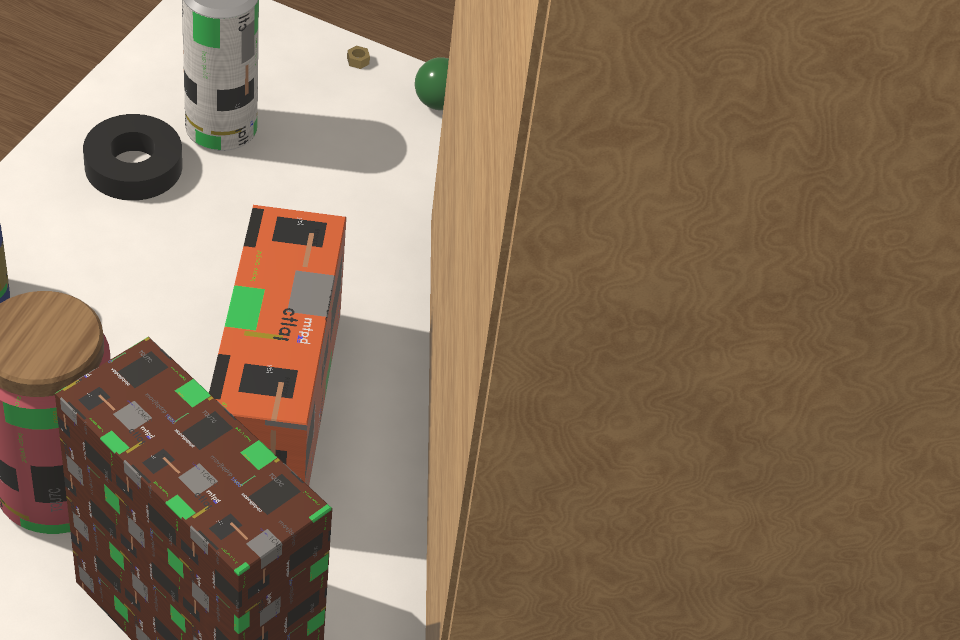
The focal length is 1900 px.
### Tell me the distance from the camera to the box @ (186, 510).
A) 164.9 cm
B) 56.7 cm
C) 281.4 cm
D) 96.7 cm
D

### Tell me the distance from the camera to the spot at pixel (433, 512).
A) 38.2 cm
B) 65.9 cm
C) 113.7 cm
C

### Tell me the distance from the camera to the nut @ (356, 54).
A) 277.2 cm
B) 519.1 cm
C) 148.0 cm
C

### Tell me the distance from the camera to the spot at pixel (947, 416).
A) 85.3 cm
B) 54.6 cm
A

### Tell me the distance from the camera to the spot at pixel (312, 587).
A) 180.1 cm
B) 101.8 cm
B

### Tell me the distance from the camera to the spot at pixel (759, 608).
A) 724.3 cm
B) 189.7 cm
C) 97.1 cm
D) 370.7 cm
C

